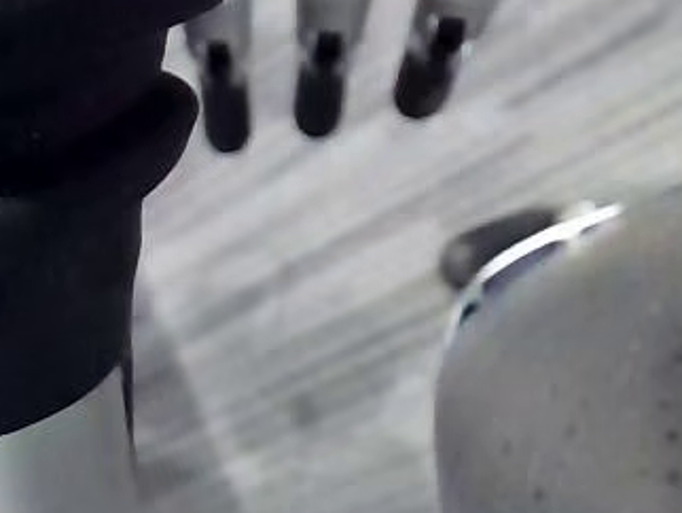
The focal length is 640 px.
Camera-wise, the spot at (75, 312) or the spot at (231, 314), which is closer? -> Of the spot at (75, 312) and the spot at (231, 314), the one in front from the camera's view is the spot at (75, 312).
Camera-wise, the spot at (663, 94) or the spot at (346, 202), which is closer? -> Of the spot at (663, 94) and the spot at (346, 202), the one in front from the camera's view is the spot at (663, 94).
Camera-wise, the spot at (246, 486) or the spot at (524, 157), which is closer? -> Of the spot at (246, 486) and the spot at (524, 157), the one in front from the camera's view is the spot at (524, 157).
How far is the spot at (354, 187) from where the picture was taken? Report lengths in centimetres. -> From the lens, the spot at (354, 187) is about 61.0 cm away.
